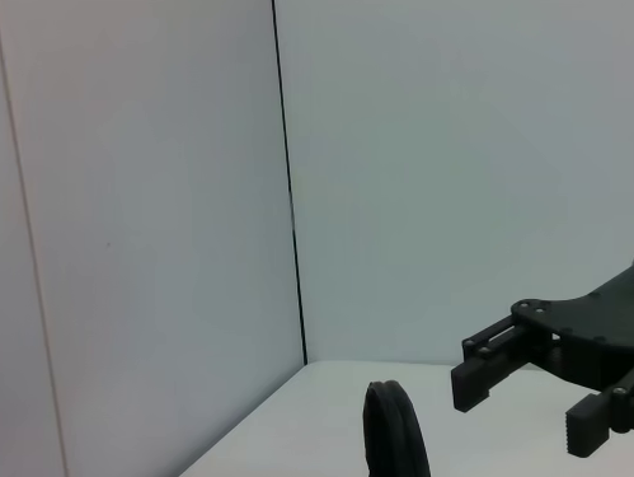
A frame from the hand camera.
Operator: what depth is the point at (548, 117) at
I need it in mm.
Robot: Maybe 762 mm.
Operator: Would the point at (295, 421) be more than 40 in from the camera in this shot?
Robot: No
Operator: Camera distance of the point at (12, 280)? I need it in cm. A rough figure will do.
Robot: Looks like 49 cm.
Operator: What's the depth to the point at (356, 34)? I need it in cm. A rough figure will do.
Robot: Close to 81 cm.
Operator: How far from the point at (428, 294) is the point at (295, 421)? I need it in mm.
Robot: They're about 209 mm apart.
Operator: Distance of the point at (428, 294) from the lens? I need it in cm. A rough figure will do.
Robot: The point at (428, 294) sits about 85 cm away.
